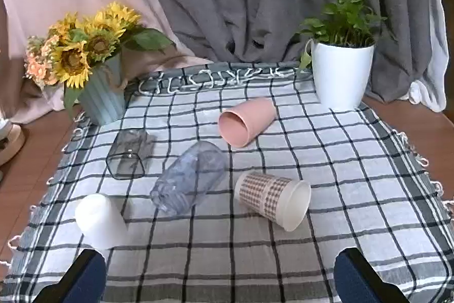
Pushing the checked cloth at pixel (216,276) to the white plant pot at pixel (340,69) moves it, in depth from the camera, farther
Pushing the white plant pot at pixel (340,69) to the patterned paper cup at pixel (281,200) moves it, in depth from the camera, closer
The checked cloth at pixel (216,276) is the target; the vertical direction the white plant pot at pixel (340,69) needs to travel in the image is down.
